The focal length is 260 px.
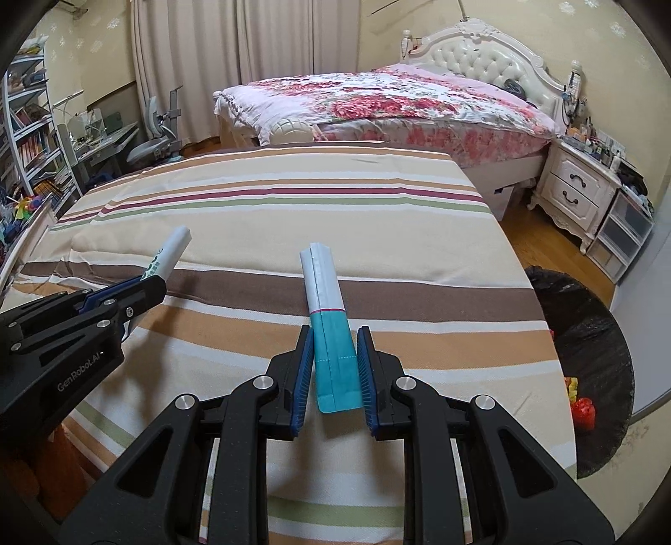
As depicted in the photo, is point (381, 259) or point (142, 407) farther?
point (381, 259)

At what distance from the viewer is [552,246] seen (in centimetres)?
113.3

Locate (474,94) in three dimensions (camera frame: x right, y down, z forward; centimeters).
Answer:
(85.3, -108.3, 115.0)

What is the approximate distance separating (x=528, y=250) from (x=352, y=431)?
145.1 centimetres

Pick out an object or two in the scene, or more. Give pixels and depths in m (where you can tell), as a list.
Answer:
- black trash bag (587, 348)
- floral quilt (399, 101): 0.634 m
- white nightstand (581, 193)

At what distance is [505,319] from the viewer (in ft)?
0.478

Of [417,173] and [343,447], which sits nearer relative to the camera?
[343,447]

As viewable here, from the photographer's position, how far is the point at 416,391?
6.9cm

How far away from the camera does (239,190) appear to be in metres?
0.270

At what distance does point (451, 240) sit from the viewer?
0.650 feet

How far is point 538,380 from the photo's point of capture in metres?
0.114

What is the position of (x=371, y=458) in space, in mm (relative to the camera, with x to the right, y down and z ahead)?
(17, 90, 99)

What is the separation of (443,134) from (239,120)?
0.665 m

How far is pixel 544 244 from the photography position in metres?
1.146

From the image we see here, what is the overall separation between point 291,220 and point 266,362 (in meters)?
0.131

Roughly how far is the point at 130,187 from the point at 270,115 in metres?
0.358

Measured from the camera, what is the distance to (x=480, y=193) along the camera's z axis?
1.023 m
